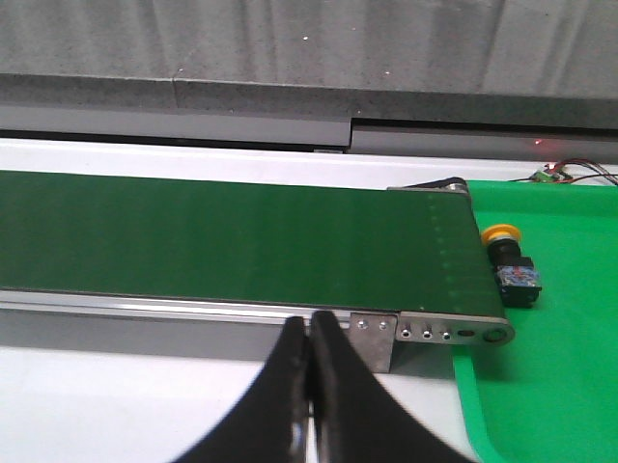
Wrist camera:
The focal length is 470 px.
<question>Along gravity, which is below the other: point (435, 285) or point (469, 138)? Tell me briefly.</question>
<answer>Of point (435, 285) and point (469, 138), point (469, 138) is lower.</answer>
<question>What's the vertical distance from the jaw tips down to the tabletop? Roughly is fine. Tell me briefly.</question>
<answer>The fingertips are 9 inches off the tabletop.</answer>
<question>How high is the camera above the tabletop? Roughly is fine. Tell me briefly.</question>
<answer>The camera is 13 inches above the tabletop.</answer>
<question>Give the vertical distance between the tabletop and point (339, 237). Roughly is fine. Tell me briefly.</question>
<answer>Measured up from the tabletop, point (339, 237) is at 3 inches.</answer>
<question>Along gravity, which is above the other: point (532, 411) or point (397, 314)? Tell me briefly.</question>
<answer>Of point (532, 411) and point (397, 314), point (397, 314) is higher.</answer>
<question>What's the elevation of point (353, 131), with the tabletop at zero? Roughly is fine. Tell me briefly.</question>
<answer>Point (353, 131) is 1 inch above the tabletop.</answer>
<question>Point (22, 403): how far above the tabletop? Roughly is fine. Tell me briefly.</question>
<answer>Measured up from the tabletop, point (22, 403) is at 0 inches.</answer>
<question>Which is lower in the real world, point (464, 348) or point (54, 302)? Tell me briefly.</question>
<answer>The one that's lower is point (464, 348).</answer>
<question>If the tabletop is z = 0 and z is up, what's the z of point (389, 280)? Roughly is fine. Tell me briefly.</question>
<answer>Measured up from the tabletop, point (389, 280) is at 3 inches.</answer>
